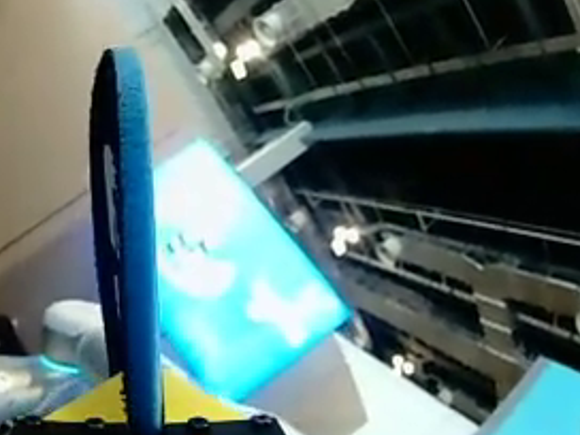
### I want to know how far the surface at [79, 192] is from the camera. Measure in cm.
200 centimeters

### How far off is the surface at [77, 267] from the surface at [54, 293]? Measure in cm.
18 centimeters

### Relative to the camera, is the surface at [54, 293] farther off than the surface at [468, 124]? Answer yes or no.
No

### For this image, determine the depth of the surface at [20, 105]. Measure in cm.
190 centimeters

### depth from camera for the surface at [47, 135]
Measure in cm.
195 centimeters

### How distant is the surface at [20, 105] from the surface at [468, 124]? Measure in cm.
481 centimeters

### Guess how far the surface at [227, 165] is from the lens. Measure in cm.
194 centimeters

